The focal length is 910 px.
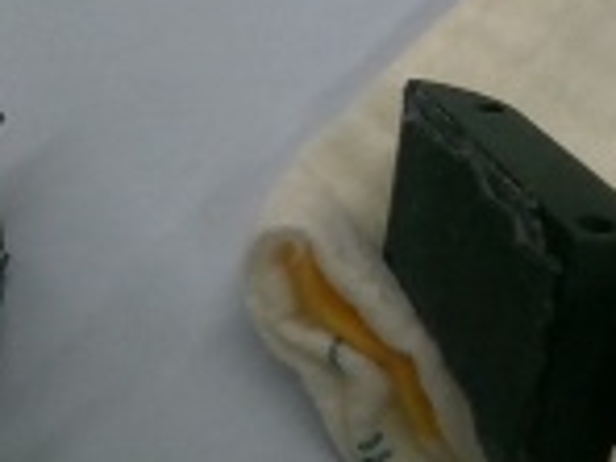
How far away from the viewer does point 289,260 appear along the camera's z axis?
10.3 cm

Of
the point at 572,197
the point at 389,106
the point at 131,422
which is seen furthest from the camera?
the point at 389,106

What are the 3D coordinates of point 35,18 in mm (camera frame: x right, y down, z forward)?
(-38, -30, 120)

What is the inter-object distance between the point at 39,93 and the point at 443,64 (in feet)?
0.173

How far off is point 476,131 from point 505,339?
0.020 m

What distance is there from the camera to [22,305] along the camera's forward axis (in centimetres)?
10.3

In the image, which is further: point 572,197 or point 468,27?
point 468,27

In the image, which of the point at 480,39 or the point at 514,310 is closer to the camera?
the point at 514,310

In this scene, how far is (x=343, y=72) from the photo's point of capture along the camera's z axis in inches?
5.00

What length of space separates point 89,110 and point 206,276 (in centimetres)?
2.7

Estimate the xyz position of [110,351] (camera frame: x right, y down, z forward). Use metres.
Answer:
(-0.023, 0.014, 0.103)

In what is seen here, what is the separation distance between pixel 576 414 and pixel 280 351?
32 mm

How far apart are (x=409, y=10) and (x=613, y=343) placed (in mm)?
71

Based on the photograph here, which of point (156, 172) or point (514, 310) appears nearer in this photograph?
point (514, 310)

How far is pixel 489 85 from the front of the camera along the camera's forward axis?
0.384ft

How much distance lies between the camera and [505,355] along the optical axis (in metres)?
0.081

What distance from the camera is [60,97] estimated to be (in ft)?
0.379

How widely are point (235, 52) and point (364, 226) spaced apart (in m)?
0.036

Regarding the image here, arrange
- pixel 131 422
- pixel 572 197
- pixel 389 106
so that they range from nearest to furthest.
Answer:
pixel 572 197
pixel 131 422
pixel 389 106

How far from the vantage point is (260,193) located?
0.379 feet

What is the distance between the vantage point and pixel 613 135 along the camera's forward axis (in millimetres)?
117

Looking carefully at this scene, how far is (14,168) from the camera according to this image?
0.110 meters

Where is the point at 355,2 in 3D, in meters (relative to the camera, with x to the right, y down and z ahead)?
(0.006, -0.033, 0.133)
